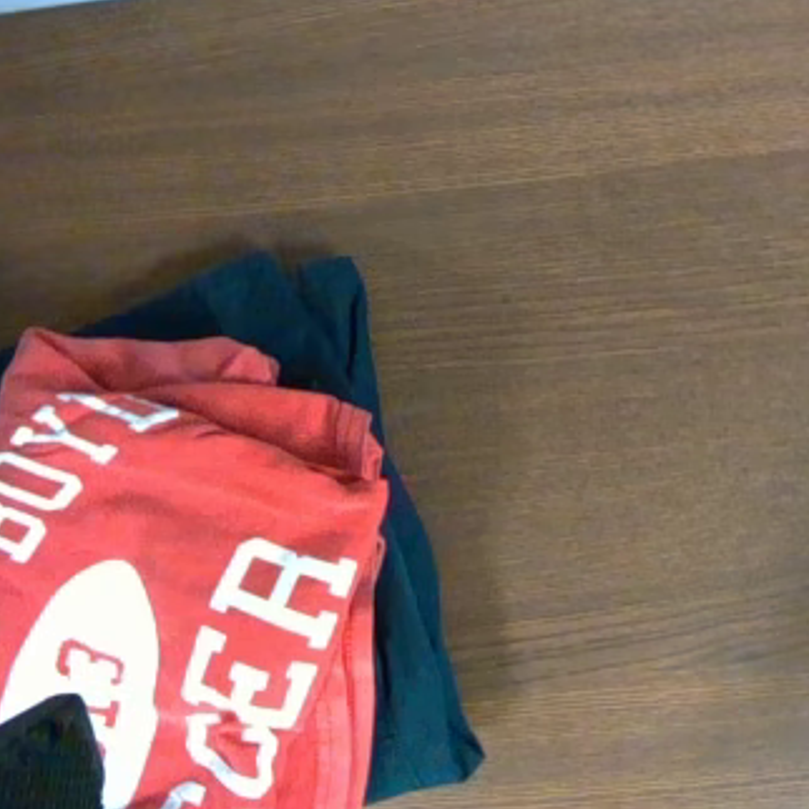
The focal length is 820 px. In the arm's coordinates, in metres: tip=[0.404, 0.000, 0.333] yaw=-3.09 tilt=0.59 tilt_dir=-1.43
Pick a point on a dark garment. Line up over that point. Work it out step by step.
Dark garment: pixel (322, 320)
Spot straight below the gripper: (536, 596)
Error right in the image ≈ -0.113 m
Error up in the image ≈ 0.143 m
Image right, in the arm's axes = (cos(yaw), sin(yaw)) = (cos(-3.09), sin(-3.09)) = (-0.999, -0.052)
Image up, in the arm's axes = (-sin(yaw), cos(yaw)) = (0.052, -0.999)
Move = error right · image right + error up · image up = -0.113 · (-0.999, -0.052) + 0.143 · (0.052, -0.999) = (0.120, -0.137) m
Goal = tip + move = (0.404, 0.000) + (0.120, -0.137) = (0.524, -0.137) m
Distance to move = √(0.120² + (-0.137)²) = 0.182 m
Lined up before the move (within 0.02 m)? 0.182 ≥ 0.02, so no
